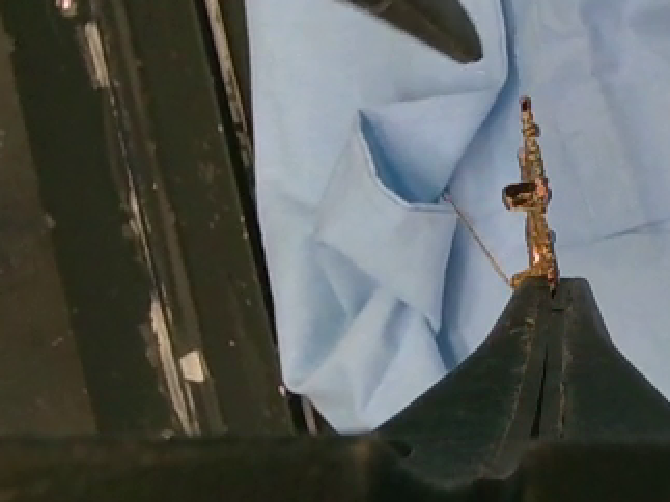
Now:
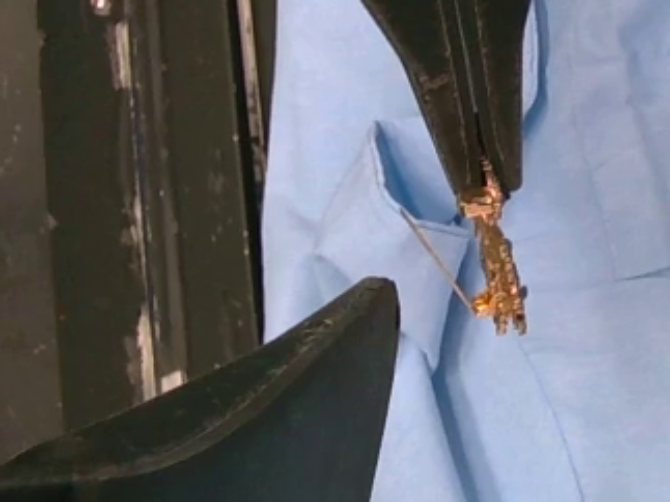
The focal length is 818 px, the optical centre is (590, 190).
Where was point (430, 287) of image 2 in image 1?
[427, 262]
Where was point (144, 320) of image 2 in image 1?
[155, 307]
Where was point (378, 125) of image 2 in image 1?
[361, 114]
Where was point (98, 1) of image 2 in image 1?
[63, 2]
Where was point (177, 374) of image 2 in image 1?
[194, 354]
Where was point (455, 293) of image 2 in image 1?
[450, 264]
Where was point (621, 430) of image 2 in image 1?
hidden
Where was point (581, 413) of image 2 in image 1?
hidden
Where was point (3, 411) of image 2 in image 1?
[31, 402]
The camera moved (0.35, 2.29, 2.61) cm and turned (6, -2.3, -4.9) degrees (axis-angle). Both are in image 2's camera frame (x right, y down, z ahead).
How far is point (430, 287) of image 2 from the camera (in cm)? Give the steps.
Match in image 1: (427, 262)
Lens distortion: small
Without the rotation = (427, 262) rotated by (-6, 2.3, 4.9) degrees = (450, 336)
Parallax in y = 336 - 287 = 49 px
Pixels from centre = 336 - 190 = 146 px
Depth = (focal length * move down - pixels from centre * move ahead) / parallax = (818 * 2.29 - 146 * 2.61) / 49 = (1873.22 - 381.06) / 49 = 1492.16 / 49 = 30.5 cm
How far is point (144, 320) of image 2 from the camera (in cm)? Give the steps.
Match in image 1: (155, 307)
Lens distortion: small
Without the rotation = (155, 307) rotated by (-6, 2.3, 4.9) degrees = (177, 356)
Parallax in y = 356 - 320 = 36 px
Pixels from centre = 356 - 190 = 166 px
Depth = (focal length * move down - pixels from centre * move ahead) / parallax = (818 * 2.29 - 166 * 2.61) / 36 = (1873.22 - 433.26) / 36 = 1439.96 / 36 = 40.0 cm
